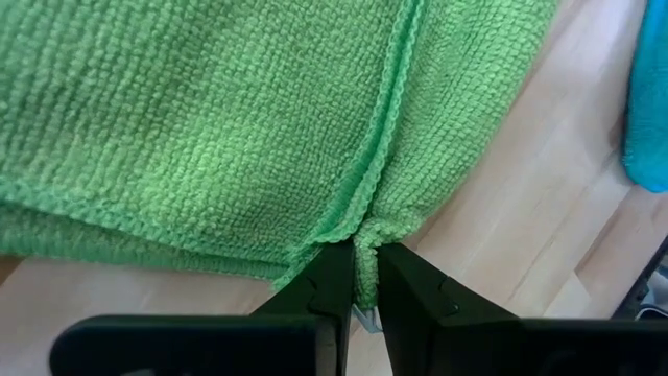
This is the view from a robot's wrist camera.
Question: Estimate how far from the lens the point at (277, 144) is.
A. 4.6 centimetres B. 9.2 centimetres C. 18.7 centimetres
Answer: B

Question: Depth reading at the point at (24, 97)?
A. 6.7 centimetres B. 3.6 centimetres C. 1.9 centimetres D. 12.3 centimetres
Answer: A

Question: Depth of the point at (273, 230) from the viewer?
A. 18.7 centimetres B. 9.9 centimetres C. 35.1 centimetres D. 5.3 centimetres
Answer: B

